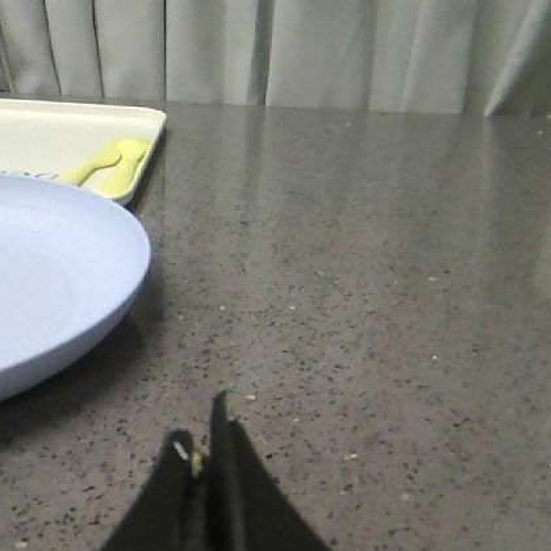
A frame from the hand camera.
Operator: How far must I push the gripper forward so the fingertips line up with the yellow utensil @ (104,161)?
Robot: 16.0 inches
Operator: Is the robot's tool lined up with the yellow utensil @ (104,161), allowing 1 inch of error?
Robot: no
